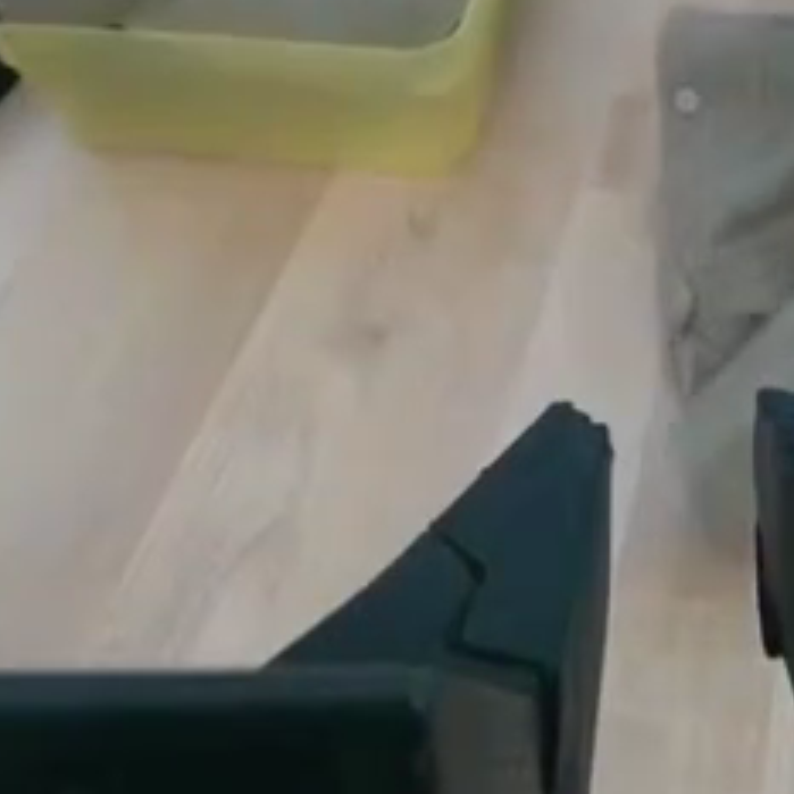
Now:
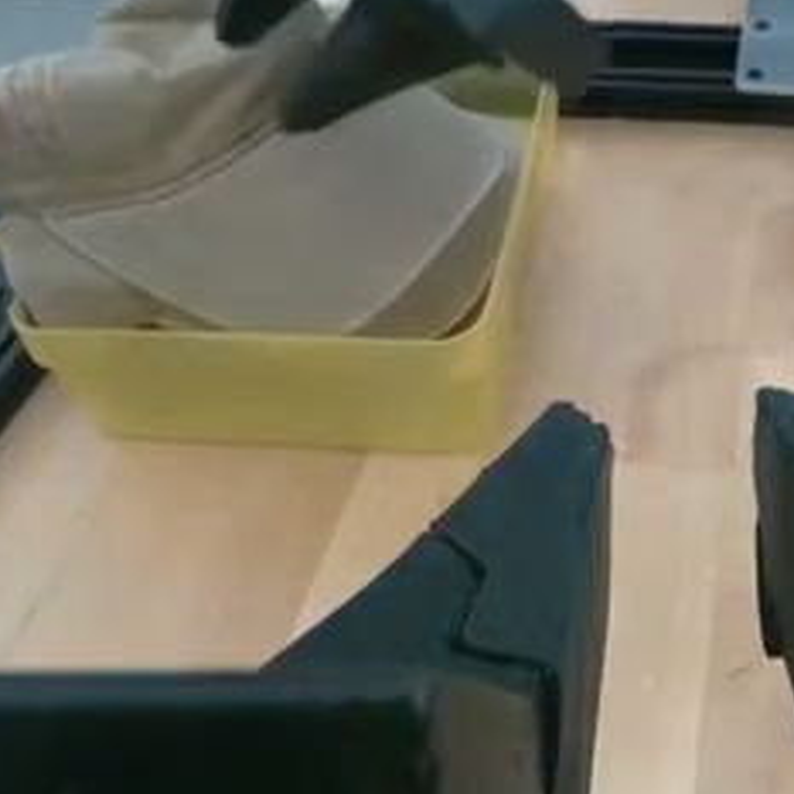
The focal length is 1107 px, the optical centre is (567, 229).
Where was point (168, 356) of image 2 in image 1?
[130, 58]
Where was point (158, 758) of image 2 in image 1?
on the gripper
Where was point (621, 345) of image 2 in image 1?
[604, 78]
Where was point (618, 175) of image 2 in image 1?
out of view
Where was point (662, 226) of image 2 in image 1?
out of view
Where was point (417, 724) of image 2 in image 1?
on the gripper
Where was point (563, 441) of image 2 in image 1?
on the gripper
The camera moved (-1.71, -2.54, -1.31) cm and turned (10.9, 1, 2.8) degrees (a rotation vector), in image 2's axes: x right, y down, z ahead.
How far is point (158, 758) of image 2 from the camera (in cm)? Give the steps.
In image 1: it moves with the camera, so can't triangulate
Depth ≈ 3.5 cm
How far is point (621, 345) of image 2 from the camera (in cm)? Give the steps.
In image 1: (604, 78)
Lens distortion: small
Without the rotation = (604, 78) rotated by (-10.9, -1, -2.8) degrees = (582, 288)
Parallax in y = 288 - 345 = -57 px
Pixels from centre = 288 - 229 = 59 px
Depth = (focal length × move down - pixels from centre × move ahead) / parallax = (1107 × (-2.54) - 59 × (-1.31)) / (-57) = (-2811.78 - (-77.29)) / (-57) = -2734.49 / (-57) = 48.0 cm
